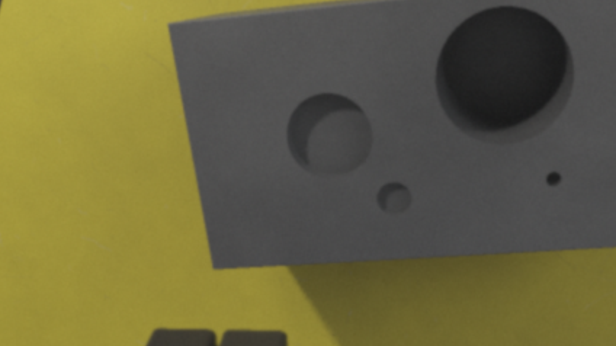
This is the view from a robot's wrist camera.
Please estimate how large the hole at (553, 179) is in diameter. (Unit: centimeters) ~0.5cm
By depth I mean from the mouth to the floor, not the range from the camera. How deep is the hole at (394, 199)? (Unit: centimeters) ~0.3cm
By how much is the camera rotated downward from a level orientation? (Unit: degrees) ~71°
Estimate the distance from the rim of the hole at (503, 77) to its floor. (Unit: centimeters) ~4.9cm
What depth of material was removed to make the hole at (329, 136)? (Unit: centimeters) ~0.7cm
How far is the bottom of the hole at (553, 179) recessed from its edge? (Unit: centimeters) ~0.7cm
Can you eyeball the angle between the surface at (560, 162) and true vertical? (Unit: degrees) ~90°
